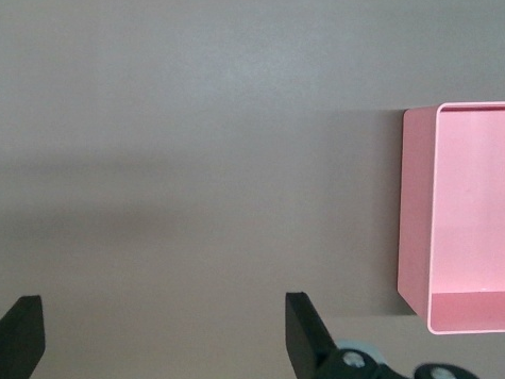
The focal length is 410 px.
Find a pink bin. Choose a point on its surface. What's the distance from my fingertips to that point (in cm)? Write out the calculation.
Where the fingertips would meet: pixel (166, 299), depth ≈ 16.4 cm
Pink bin: pixel (466, 152), depth ≈ 63.3 cm
Forward = object depth − fingertip depth = 63.3 − 16.4 = 46.9 cm
Right of the fingertips ≈ 43.3 cm
Down from the fingertips ≈ -5.5 cm
Straight-line distance = √(forward² + right² + down²) = √(46.9² + 43.3² + (-5.5)²) = 64.1 cm
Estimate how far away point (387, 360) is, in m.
0.67
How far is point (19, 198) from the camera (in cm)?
62.9
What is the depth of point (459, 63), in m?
0.62
